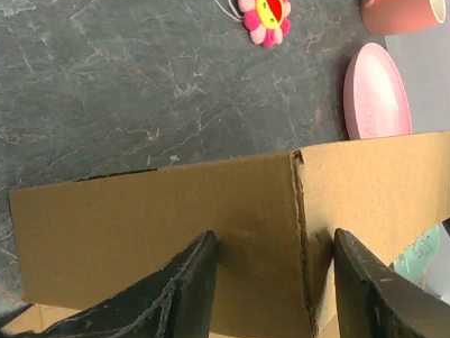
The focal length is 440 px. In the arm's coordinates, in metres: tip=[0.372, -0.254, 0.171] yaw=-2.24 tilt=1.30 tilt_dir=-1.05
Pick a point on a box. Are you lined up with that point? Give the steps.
Box: at (91, 237)
Going straight down, the gripper lands at: (274, 238)
Error right in the picture: about -0.011 m
Error up in the picture: about 0.007 m
Picture right, in the arm's axes = (cos(yaw), sin(yaw)) = (cos(-2.24), sin(-2.24)) = (-0.620, -0.784)
Picture up, in the arm's axes = (-sin(yaw), cos(yaw)) = (0.784, -0.620)
Move = error right * picture right + error up * picture up = -0.011 * (-0.620, -0.784) + 0.007 * (0.784, -0.620) = (0.012, 0.004) m
Goal = tip + move = (0.372, -0.254) + (0.012, 0.004) = (0.384, -0.250) m
Length of the move = sqrt(0.012^2 + 0.004^2) = 0.013 m
Lined up (within 0.02 m)? 0.013 < 0.02, so yes
